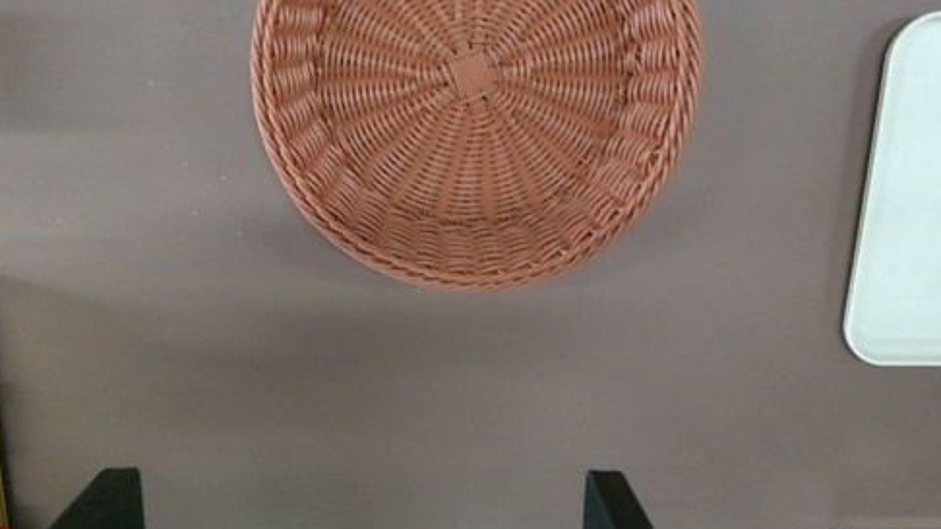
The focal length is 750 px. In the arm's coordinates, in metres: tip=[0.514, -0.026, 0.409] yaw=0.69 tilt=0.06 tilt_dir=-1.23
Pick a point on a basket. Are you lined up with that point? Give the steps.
Basket: at (479, 45)
Where the gripper would land: (415, 194)
Gap right in the picture ≈ 0.045 m
Gap up in the picture ≈ 0.105 m
Picture right, in the arm's axes = (cos(yaw), sin(yaw)) = (cos(0.69), sin(0.69)) = (0.771, 0.637)
Picture up, in the arm's axes = (-sin(yaw), cos(yaw)) = (-0.637, 0.771)
Move = gap right × picture right + gap up × picture up = 0.045 × (0.771, 0.637) + 0.105 × (-0.637, 0.771) = (-0.032, 0.110) m
New position = tip + move = (0.514, -0.026) + (-0.032, 0.110) = (0.482, 0.084) m
Distance to move = √((-0.032)² + 0.110²) = 0.115 m
Lined up (within 0.02 m)? 0.115 ≥ 0.02, so no
